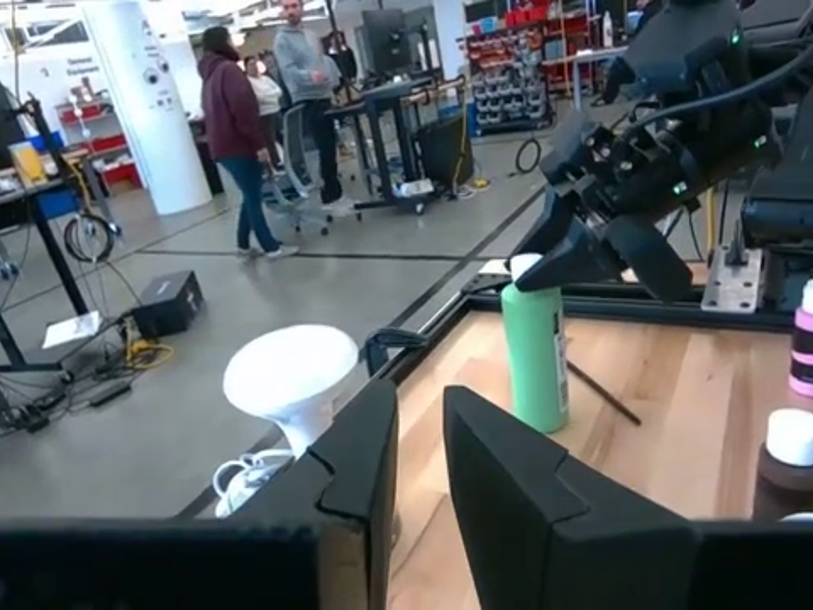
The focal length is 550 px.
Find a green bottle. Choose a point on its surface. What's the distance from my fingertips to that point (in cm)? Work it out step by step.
Where the fingertips would meet: pixel (420, 406), depth ≈ 11.0 cm
Green bottle: pixel (536, 356), depth ≈ 46.3 cm
Ahead = object depth − fingertip depth = 46.3 − 11.0 = 35.3 cm
Right of the fingertips ≈ 13.1 cm
Down from the fingertips ≈ 2.0 cm
Distance = √(ahead² + right² + down²) = √(35.3² + 13.1² + 2.0²) = 37.7 cm
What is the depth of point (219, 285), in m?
3.756
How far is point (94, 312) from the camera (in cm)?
318.7
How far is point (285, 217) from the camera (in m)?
4.599
